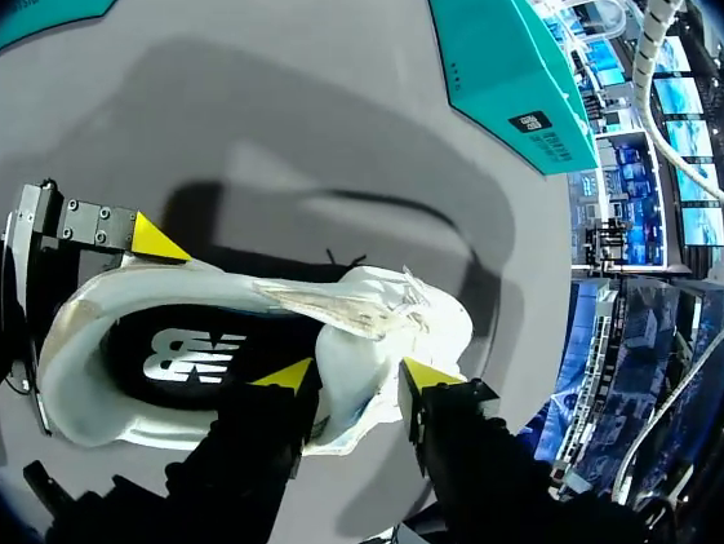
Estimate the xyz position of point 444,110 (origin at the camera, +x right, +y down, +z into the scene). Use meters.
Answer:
(0.103, -0.197, 0.284)

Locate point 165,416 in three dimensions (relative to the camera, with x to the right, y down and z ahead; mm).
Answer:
(-107, 81, 106)

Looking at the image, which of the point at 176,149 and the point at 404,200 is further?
the point at 404,200

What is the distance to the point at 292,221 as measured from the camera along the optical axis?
192 mm

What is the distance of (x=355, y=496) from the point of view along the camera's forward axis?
23.5 centimetres

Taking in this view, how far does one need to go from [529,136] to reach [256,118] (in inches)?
15.28

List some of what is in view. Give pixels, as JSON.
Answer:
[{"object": "floppy tongue", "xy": [378, 305]}]

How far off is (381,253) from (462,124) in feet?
0.73

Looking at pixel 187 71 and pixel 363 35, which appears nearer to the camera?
pixel 187 71

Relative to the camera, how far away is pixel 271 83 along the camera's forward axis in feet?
0.56

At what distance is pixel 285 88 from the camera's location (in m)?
0.18

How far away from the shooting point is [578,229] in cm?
361.6

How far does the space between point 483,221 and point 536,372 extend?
0.42m

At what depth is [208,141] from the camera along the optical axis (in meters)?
0.15

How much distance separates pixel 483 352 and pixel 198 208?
14.56 inches

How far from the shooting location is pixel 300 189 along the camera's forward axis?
0.19 metres

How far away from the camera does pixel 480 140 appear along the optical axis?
0.33m

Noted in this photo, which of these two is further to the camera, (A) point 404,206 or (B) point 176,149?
(A) point 404,206
